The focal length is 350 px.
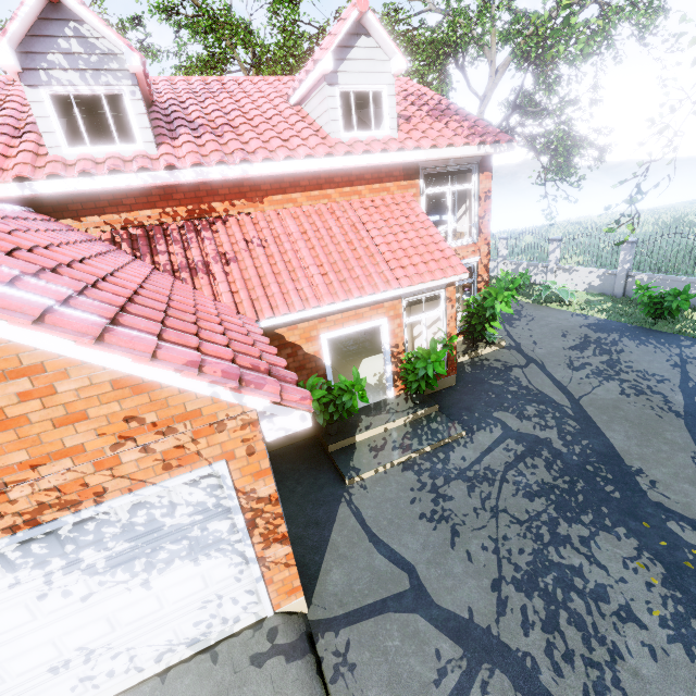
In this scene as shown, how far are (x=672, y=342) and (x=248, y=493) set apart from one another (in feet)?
44.5

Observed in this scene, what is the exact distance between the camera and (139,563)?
3.79 metres

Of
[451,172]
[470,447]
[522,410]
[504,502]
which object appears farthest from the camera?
[451,172]

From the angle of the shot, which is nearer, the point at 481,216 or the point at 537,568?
the point at 537,568

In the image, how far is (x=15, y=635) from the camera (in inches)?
137

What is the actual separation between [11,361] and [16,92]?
1032 cm

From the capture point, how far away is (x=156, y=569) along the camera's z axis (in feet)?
12.7

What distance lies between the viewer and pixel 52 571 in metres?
3.44

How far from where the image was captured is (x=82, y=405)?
3010 millimetres

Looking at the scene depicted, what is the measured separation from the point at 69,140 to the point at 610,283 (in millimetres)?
21846

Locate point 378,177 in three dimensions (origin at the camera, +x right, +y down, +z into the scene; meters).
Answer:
(0.86, -4.71, 9.62)

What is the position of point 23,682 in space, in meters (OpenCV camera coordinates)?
(-3.41, 3.51, 3.65)

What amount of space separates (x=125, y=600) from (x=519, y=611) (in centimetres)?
483

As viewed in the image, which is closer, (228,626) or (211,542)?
(211,542)

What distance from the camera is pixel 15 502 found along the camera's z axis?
9.94ft

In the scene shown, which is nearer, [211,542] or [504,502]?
[211,542]

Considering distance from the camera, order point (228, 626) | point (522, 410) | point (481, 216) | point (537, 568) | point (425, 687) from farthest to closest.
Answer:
point (481, 216) > point (522, 410) > point (537, 568) > point (228, 626) > point (425, 687)

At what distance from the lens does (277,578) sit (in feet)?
14.8

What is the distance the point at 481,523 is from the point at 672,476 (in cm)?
368

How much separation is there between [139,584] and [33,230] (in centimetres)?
512

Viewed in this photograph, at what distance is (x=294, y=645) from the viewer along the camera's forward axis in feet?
14.4

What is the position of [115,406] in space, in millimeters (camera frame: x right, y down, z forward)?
(-2082, 522, 3121)

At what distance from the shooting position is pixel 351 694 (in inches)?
159
